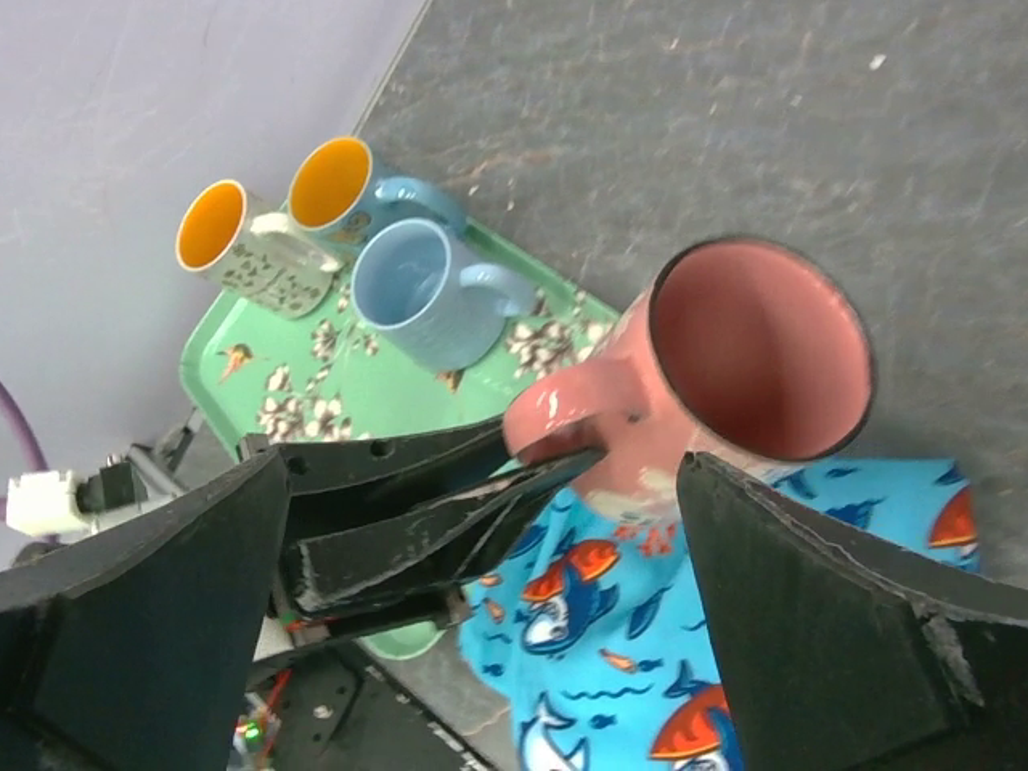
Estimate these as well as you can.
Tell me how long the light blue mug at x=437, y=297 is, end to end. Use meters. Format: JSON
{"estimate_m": 0.13}
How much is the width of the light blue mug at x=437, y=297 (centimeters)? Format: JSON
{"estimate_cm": 9}
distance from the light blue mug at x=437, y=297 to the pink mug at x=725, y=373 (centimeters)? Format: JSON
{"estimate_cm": 25}
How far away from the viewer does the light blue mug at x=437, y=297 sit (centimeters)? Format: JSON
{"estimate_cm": 49}
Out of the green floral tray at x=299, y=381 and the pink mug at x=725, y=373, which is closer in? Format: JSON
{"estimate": "pink mug"}
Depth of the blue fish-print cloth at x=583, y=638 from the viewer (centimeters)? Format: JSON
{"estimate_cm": 43}
